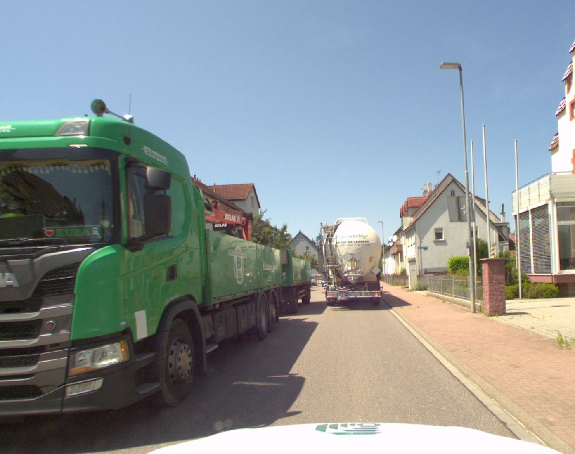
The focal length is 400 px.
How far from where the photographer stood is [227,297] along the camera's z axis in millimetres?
6815

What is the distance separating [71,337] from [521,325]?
9293 millimetres

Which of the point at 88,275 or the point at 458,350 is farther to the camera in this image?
the point at 458,350

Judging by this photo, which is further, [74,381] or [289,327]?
[289,327]

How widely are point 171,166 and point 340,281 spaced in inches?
482

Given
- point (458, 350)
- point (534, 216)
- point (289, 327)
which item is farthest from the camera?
point (534, 216)

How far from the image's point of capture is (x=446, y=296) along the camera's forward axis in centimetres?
1700

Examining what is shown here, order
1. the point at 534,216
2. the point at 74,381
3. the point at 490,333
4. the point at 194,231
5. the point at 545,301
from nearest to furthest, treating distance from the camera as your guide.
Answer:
the point at 74,381 → the point at 194,231 → the point at 490,333 → the point at 545,301 → the point at 534,216

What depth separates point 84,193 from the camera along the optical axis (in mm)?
6723

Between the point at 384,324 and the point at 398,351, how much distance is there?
147 inches

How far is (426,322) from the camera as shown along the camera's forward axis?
1096cm

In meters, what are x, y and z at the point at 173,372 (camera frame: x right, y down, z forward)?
(-1.30, 1.68, 4.70)

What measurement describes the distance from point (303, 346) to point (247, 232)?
21.0ft

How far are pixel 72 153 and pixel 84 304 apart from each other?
1.62 m

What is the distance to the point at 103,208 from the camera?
6742 mm

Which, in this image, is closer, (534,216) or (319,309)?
(319,309)

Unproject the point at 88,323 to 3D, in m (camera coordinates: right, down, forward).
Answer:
(-2.00, 0.99, 4.31)

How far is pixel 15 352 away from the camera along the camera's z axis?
14.5 feet

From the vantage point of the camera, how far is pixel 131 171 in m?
4.55

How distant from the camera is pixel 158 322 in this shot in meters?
4.57

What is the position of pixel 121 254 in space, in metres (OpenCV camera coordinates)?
(-1.57, 0.29, 4.09)

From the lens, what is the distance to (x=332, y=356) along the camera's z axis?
6996 mm

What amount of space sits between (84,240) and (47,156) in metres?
0.94
